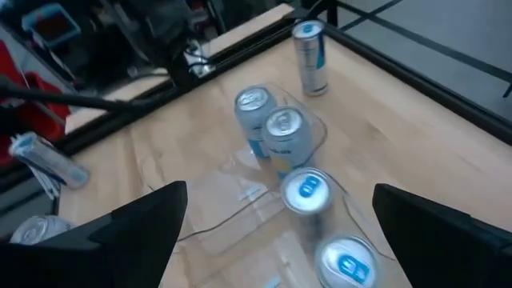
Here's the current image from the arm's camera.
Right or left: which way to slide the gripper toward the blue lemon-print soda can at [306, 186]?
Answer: I'm going with right.
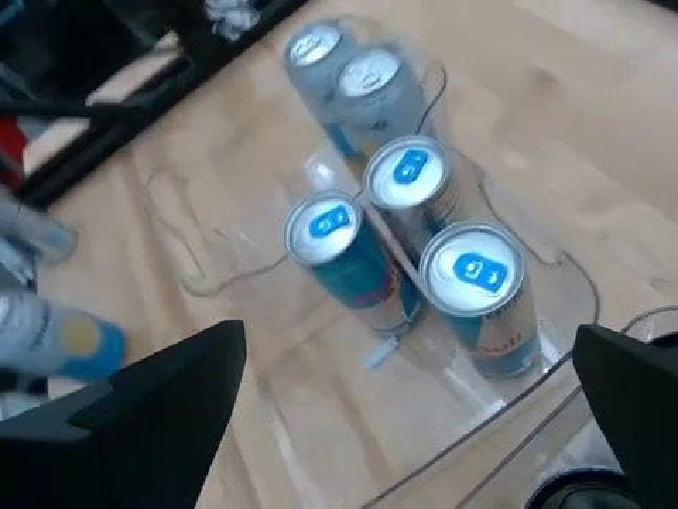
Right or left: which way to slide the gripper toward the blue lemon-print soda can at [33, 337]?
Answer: I'm going with left.
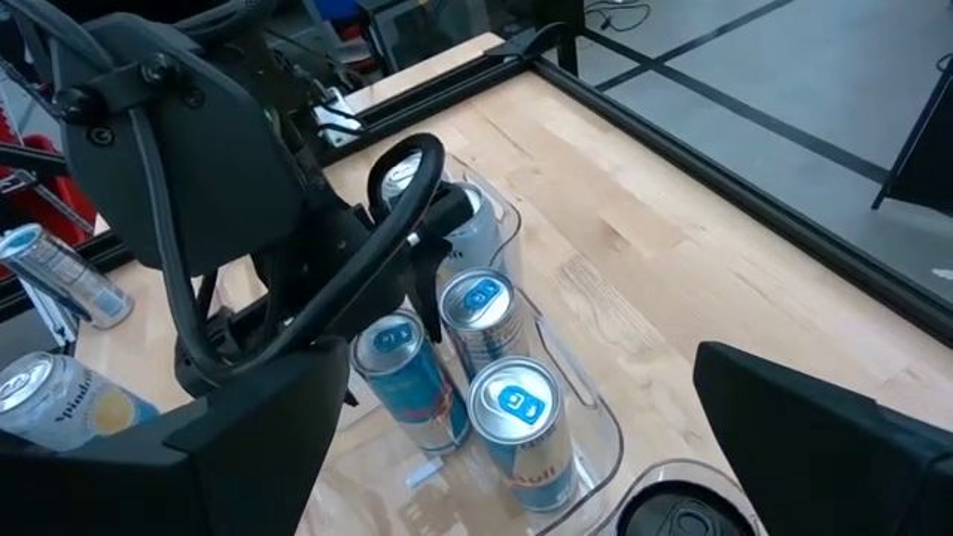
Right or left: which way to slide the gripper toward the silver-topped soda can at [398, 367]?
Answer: I'm going with left.
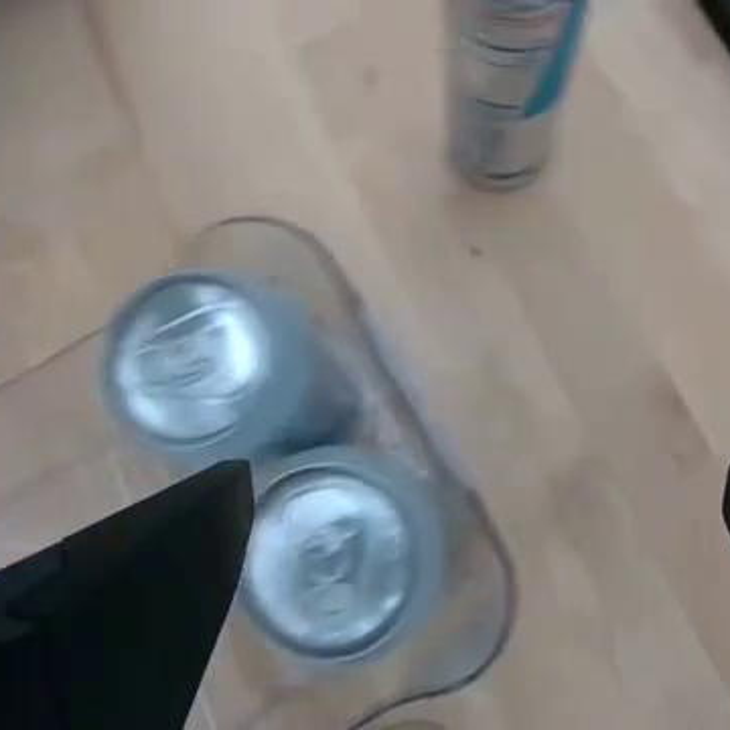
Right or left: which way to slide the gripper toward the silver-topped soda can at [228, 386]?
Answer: I'm going with left.
